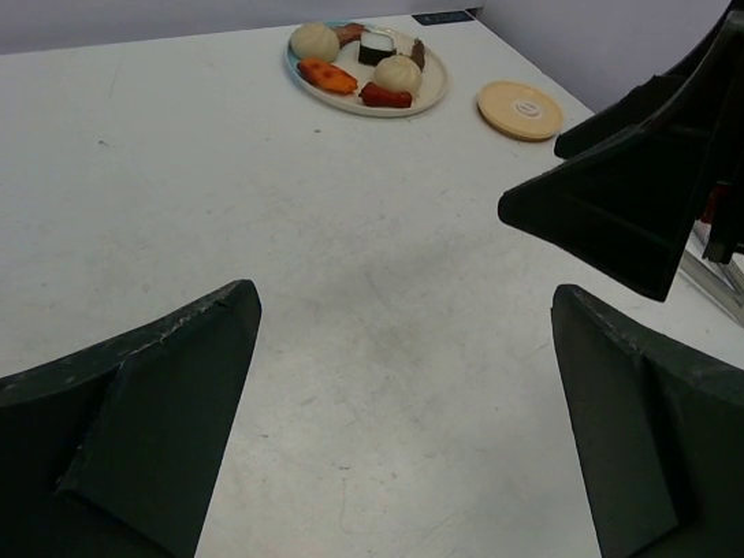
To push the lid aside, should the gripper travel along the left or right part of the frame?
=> right
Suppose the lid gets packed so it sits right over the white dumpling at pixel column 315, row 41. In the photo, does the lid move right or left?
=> left
